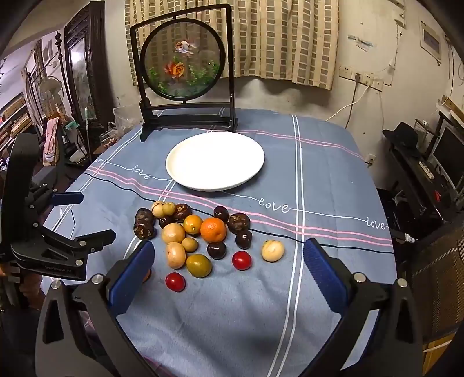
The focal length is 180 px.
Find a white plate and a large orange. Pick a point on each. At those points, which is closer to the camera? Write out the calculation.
White plate: pixel (210, 161), depth ≈ 48.3 cm
Large orange: pixel (213, 230), depth ≈ 30.0 cm
Compare the depths: 30.0 < 48.3
Answer: large orange
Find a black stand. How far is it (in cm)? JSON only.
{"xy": [152, 122], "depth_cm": 63.8}
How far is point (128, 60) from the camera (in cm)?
101.6
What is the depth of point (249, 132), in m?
0.583
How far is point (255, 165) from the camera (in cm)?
43.4
